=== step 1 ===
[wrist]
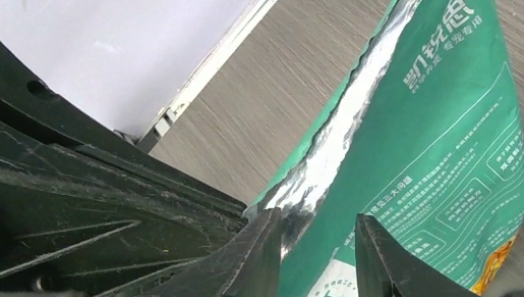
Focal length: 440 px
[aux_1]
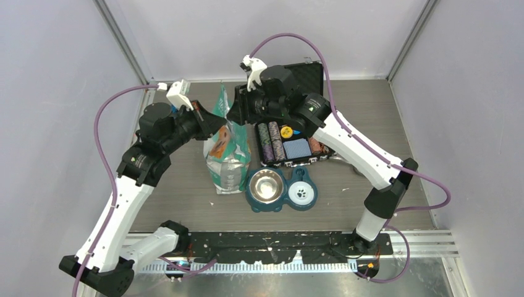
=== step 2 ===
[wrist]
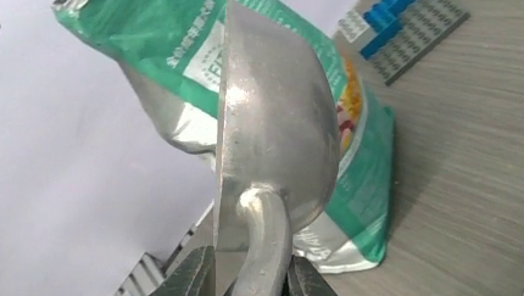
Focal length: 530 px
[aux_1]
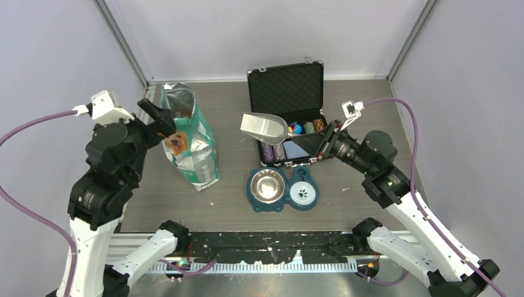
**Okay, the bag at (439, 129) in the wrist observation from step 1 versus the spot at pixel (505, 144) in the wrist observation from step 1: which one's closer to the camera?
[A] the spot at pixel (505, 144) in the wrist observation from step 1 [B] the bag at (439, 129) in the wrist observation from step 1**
[B] the bag at (439, 129) in the wrist observation from step 1

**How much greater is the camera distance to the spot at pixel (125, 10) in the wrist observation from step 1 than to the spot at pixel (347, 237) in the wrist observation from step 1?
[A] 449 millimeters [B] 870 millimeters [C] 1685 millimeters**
[A] 449 millimeters

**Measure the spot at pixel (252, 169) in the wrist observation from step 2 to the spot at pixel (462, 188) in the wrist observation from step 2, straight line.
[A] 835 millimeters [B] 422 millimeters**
[B] 422 millimeters

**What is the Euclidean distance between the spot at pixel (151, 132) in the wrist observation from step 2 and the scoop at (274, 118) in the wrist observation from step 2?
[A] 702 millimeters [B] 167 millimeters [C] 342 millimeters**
[A] 702 millimeters

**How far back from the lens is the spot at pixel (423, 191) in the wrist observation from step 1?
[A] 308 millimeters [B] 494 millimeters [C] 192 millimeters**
[C] 192 millimeters

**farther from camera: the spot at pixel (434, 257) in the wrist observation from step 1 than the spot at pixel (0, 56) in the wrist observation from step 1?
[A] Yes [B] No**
[A] Yes

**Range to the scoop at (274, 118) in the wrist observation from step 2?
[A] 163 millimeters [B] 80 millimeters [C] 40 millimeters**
[A] 163 millimeters

